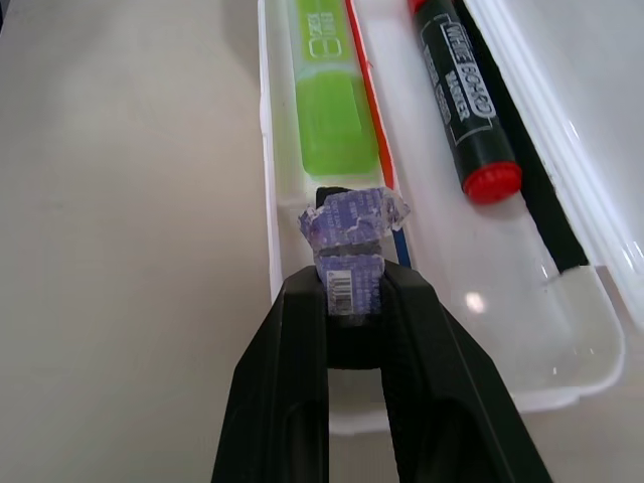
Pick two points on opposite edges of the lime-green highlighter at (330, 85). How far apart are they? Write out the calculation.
Actual size ≈ 2.3 cm
Edge pixels: (295, 89), (364, 83)
Size in pixels = √((364 - 295)² + (89 - 83)²) = 69 px
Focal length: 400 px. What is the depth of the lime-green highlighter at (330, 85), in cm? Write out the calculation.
Depth = focal length · actual size / size in pixels = 400 · 2.3 / 69 = 13.3 cm
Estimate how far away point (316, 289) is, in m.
0.08
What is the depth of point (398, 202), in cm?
9.4
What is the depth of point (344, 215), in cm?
9.0
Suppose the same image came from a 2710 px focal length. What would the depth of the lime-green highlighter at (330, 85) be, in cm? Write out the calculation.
Depth = focal length · actual size / size in pixels = 2710 · 2.3 / 69 = 90.3 cm
